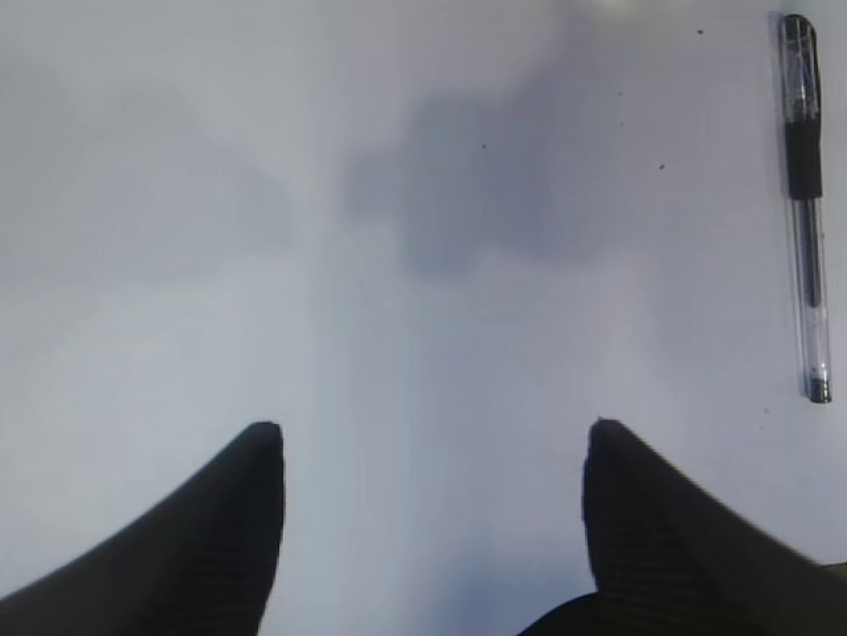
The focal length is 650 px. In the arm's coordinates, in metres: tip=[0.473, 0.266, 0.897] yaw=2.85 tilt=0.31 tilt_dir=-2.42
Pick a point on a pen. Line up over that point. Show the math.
Pen: pixel (798, 56)
Spot straight below the gripper: (375, 345)
Error right in the image ≈ 0.161 m
Error up in the image ≈ 0.109 m
Image right, in the arm's axes = (cos(yaw), sin(yaw)) = (cos(2.85), sin(2.85)) = (-0.958, 0.287)
Image up, in the arm's axes = (-sin(yaw), cos(yaw)) = (-0.287, -0.958)
Move = error right · image right + error up · image up = 0.161 · (-0.958, 0.287) + 0.109 · (-0.287, -0.958) = (-0.186, -0.058) m
New position = tip + move = (0.473, 0.266) + (-0.186, -0.058) = (0.287, 0.208) m
Distance to move = √((-0.186)² + (-0.058)²) = 0.195 m
Lined up to begin with (within 0.02 m)? 0.195 ≥ 0.02, so no
